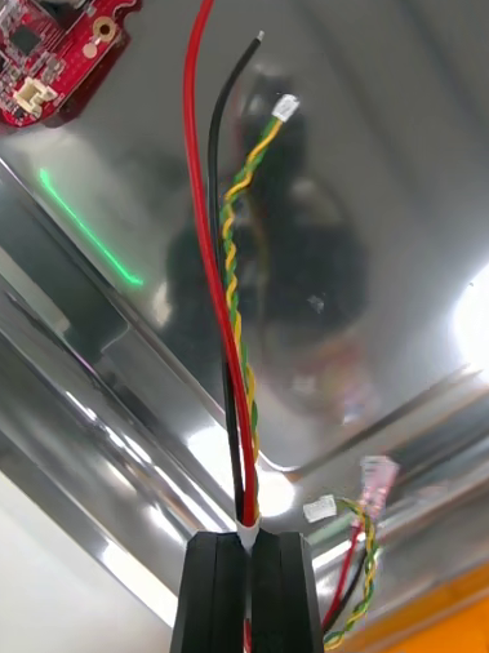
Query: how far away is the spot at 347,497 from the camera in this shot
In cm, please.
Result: 19.5 centimetres.
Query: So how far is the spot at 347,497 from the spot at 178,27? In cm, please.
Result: 16.9 centimetres.
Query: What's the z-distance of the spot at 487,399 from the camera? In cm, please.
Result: 17.7 centimetres.
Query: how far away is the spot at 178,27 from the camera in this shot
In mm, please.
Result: 140 millimetres.
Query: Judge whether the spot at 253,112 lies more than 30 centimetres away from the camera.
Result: No.
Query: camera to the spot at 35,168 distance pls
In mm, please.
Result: 156 millimetres.
